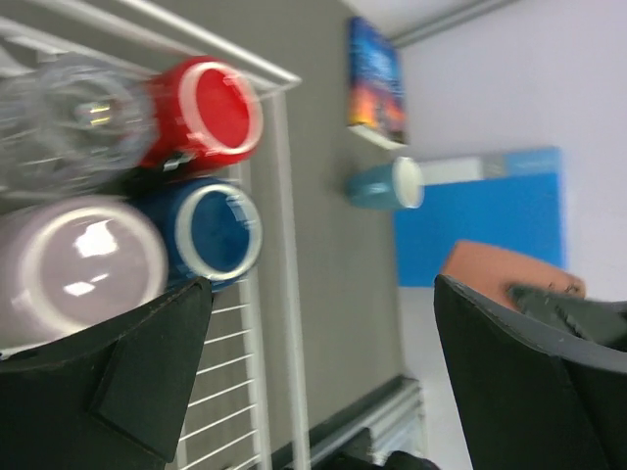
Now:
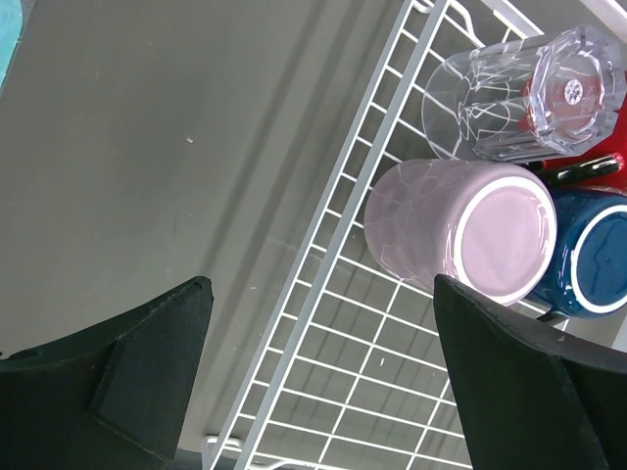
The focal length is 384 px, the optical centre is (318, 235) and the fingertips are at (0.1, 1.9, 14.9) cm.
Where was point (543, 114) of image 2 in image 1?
[68, 144]
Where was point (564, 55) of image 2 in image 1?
[59, 85]
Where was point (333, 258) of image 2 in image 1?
out of view
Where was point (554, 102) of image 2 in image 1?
[75, 129]
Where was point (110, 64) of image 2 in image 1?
out of view
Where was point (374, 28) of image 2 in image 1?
out of view
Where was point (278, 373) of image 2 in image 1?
out of view
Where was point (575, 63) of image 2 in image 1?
[78, 88]
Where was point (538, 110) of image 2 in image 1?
[60, 142]
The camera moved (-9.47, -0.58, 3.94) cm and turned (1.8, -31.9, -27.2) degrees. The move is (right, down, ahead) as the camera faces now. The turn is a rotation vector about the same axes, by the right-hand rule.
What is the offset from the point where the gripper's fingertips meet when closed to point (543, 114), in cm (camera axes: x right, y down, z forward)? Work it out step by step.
Match in image 1: (68, 144)
Lens distortion: small
Corrected for the turn = (68, 144) rotated by (-1.8, 31.9, 27.2) degrees = (358, 125)
Shift in x = 358 - 543 = -185 px
Pixels from centre = 358 - 318 = 40 px
Depth = (focal length * move right - pixels from centre * move ahead) / shift = (384 * (-9.47) - 40 * 3.94) / (-185) = (-3636.48 - 157.6) / (-185) = -3794.08 / (-185) = 20.5 cm
Right of the camera: about 12.2 cm
Down from the camera: about -6.6 cm
Offset = (right, down, depth) - fingertips = (12.2, -6.6, 20.5) - (0.1, 1.9, 14.9) = (12.1, -8.5, 5.6) cm
Is that point where the fingertips would close? no
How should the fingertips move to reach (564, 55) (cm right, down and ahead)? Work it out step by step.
Match in image 1: (59, 85)
Lens distortion: small
Corrected for the turn = (59, 85) rotated by (-1.8, 31.9, 27.2) degrees = (375, 76)
Shift in x = 375 - 564 = -189 px
Pixels from centre = 375 - 318 = 57 px
Depth = (focal length * move right - pixels from centre * move ahead) / shift = (384 * (-9.47) - 57 * 3.94) / (-189) = (-3636.48 - 224.58) / (-189) = -3861.06 / (-189) = 20.4 cm
Right of the camera: about 13.3 cm
Down from the camera: about -9.7 cm
Offset = (right, down, depth) - fingertips = (13.3, -9.7, 20.4) - (0.1, 1.9, 14.9) = (13.2, -11.6, 5.5) cm
Is that point where the fingertips would close? no
